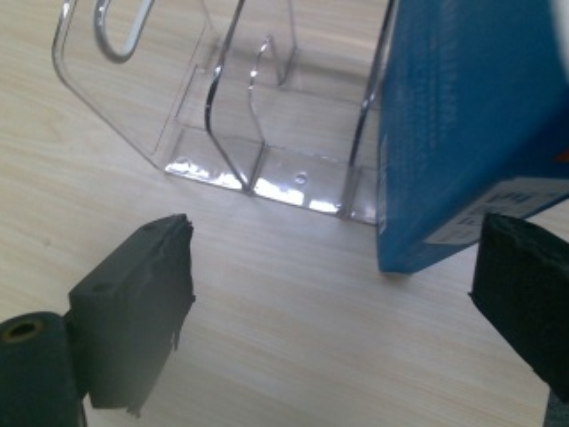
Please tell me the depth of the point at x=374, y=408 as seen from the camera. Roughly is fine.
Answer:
Somewhere near 27 cm.
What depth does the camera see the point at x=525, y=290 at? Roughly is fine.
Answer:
That's 8 cm.
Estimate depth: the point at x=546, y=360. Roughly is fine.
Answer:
Its depth is about 7 cm.
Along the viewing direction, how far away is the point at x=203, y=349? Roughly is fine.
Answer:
Close to 29 cm.
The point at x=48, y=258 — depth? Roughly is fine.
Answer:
Estimated at 32 cm.
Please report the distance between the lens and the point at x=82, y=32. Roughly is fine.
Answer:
21 cm or so.
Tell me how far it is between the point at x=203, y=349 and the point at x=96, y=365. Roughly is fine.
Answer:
24 cm
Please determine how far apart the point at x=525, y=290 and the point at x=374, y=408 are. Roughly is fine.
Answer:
About 22 cm, straight-line.
